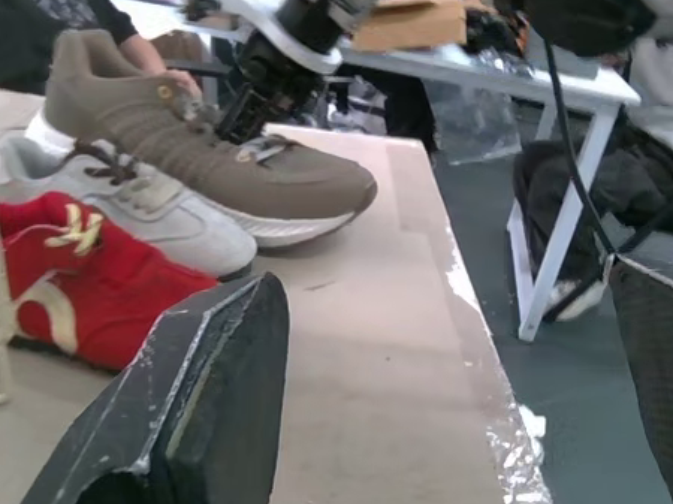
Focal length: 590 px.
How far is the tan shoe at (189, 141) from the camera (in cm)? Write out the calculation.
Real size ≈ 22.9 cm
Edges: (50, 78), (355, 217)
Size in pixels = √((355 - 50)² + (217 - 78)²) = 335 px
Depth = focal length × real size / size in pixels = 590 × 22.9 / 335 = 40.3 cm
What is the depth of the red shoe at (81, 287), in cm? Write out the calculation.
Real size ≈ 6.5 cm
Edges: (48, 345), (116, 227)
Size in pixels = √((116 - 48)² + (345 - 227)²) = 136 px
Depth = focal length × real size / size in pixels = 590 × 6.5 / 136 = 28.2 cm
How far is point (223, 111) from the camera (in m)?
0.418
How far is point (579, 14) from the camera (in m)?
0.289
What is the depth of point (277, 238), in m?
0.401
